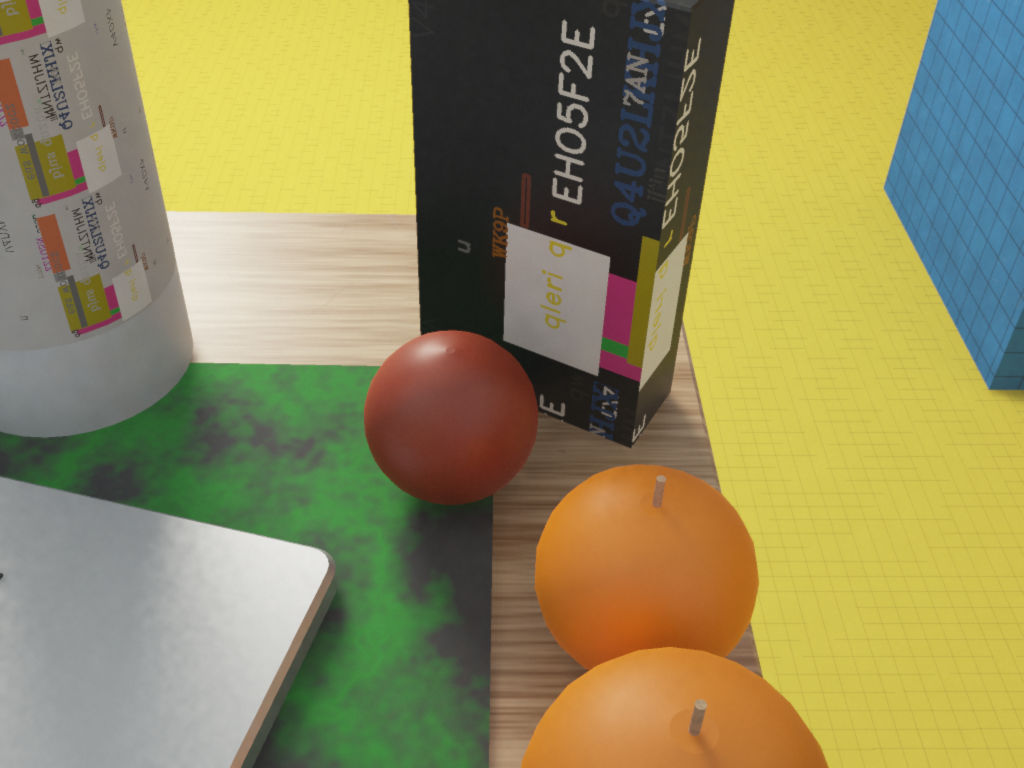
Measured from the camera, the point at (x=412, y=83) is 35.0 centimetres away.
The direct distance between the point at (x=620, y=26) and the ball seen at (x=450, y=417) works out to 12.3 centimetres.
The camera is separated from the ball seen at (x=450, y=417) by 33.2 centimetres.
